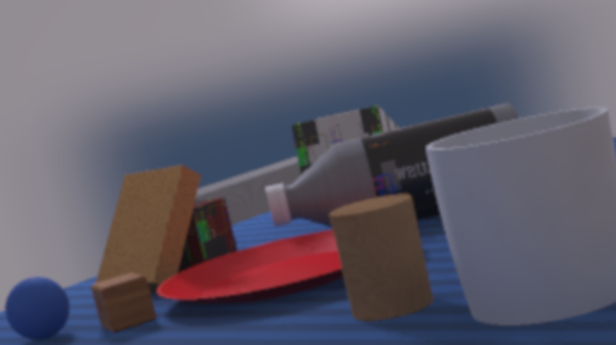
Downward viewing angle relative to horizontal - 6 deg
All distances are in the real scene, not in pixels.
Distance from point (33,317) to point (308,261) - 18.1 centimeters
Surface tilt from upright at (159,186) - 37 deg
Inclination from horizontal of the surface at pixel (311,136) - 78 deg
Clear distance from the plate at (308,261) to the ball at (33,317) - 5.6 centimeters
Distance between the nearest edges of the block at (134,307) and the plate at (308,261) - 0.6 centimeters
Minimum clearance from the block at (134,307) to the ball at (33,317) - 1.9 centimeters
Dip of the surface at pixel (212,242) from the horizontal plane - 90 deg
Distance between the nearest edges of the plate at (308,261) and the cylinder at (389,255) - 4.6 centimeters
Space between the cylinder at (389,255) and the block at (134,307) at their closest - 15.3 centimeters
